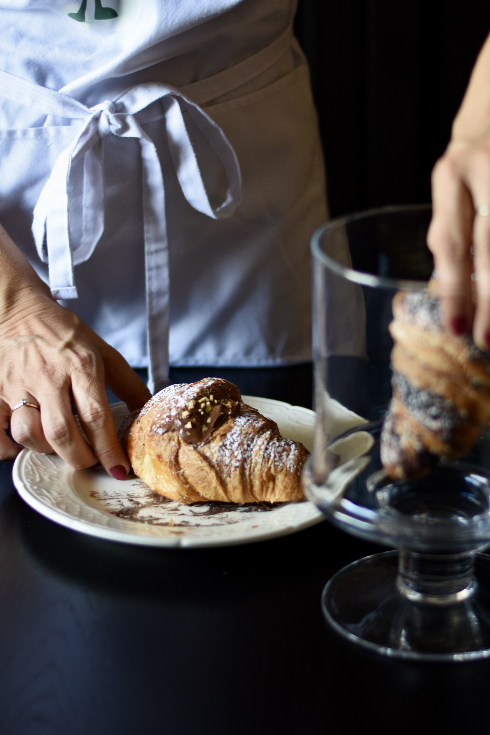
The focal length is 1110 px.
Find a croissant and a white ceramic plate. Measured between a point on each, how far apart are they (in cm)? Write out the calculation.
Croissant: pixel (211, 447), depth ≈ 73.5 cm
White ceramic plate: pixel (154, 510), depth ≈ 72.3 cm
Difference in the image plane ≈ 5.4 cm
Depth difference = 73.5 − 72.3 = 1.2 cm
Distance = √(difference in the image plane² + depth difference²) = √(5.4² + 1.2²) = 5.5 cm
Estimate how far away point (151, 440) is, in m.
0.747
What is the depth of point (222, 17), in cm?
88.5
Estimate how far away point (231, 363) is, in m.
1.025
